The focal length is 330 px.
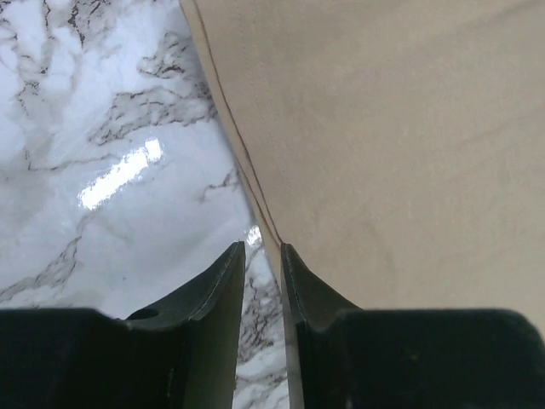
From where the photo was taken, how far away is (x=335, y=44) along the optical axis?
166 millimetres

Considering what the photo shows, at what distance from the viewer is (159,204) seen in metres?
0.18

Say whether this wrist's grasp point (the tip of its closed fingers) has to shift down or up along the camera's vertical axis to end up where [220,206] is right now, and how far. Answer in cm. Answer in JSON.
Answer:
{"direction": "up", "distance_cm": 2.0}

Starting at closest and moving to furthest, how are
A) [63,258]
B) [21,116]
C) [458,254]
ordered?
[21,116]
[63,258]
[458,254]

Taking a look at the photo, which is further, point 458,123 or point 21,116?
point 458,123

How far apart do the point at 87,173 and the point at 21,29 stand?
0.07 metres

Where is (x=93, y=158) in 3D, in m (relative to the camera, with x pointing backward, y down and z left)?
(-0.163, -0.025, 0.089)

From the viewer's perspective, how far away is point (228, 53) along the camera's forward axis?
0.16 m

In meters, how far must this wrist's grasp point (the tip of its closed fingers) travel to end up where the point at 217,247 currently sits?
0.05

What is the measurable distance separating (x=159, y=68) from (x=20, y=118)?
0.221ft

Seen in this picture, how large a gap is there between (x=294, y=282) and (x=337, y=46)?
0.13 metres

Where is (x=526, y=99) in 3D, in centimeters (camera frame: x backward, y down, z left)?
(-19.4, -6.4, -14.8)

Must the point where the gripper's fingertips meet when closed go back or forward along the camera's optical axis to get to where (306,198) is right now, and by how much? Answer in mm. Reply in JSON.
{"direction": "forward", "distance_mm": 39}

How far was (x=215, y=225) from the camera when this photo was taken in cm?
18.6

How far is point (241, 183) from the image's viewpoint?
181 mm

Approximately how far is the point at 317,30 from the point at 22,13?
12.9cm

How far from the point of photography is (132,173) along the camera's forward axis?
0.554ft

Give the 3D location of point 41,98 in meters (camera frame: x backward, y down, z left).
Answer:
(-0.151, -0.050, 0.107)

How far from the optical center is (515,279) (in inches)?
9.52

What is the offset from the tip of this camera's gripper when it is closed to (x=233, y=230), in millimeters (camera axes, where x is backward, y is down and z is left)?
(-39, -6, 17)

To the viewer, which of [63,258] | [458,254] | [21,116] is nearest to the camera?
[21,116]

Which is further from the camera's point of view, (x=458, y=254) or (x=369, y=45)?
(x=458, y=254)

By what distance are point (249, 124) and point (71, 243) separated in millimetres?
112

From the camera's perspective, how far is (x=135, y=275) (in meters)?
0.19

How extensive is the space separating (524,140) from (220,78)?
186mm

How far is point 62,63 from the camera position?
0.15 metres

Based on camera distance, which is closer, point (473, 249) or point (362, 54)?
point (362, 54)
